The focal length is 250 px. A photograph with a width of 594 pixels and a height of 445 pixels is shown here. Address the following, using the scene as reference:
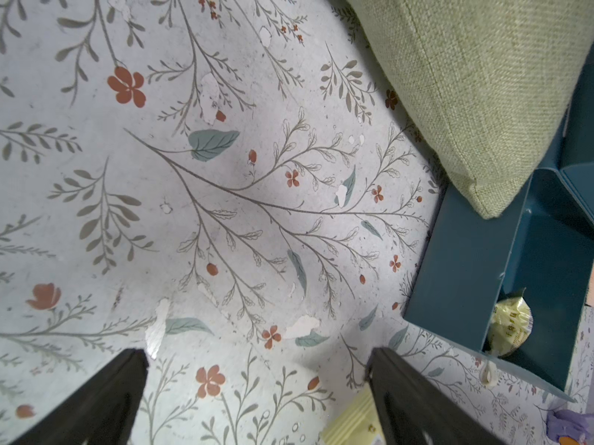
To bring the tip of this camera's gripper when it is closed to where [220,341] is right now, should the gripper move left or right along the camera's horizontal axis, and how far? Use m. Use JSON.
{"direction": "left", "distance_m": 0.035}

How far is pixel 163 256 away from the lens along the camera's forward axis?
0.13 meters

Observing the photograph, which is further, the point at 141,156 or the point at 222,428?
the point at 222,428

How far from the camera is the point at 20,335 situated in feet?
0.32

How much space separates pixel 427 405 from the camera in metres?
0.07

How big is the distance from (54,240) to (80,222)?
0.01 metres

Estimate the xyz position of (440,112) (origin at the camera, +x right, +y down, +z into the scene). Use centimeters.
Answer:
(8.8, -6.5, 16.9)

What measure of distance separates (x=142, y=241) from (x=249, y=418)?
0.418 feet

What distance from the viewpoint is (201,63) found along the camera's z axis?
139 mm

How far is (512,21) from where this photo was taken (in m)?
0.13

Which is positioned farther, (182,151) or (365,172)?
(365,172)

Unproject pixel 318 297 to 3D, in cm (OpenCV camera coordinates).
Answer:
(1.4, 5.3, 19.1)

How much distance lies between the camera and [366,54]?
0.21 metres

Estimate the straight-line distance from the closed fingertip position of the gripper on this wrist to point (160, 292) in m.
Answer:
0.07

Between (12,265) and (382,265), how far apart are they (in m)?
0.24

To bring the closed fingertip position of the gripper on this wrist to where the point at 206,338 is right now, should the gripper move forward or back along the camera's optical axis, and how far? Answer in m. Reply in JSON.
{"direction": "forward", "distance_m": 0.049}

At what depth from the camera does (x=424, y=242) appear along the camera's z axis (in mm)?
262

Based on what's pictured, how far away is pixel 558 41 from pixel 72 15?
235 mm

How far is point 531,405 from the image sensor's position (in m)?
0.41

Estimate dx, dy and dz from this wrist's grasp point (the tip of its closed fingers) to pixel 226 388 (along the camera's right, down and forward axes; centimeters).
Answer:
(-3.1, 4.7, 5.7)

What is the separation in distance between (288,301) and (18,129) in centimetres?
16.9

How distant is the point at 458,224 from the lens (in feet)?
0.80

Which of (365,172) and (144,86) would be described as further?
(365,172)

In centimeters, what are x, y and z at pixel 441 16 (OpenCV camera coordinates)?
(6.8, -9.3, 12.9)

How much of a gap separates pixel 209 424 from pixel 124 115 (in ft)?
0.57

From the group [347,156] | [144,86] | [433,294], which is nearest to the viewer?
[144,86]

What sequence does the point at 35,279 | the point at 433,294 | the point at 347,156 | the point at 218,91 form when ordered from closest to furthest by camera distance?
the point at 35,279 → the point at 218,91 → the point at 347,156 → the point at 433,294
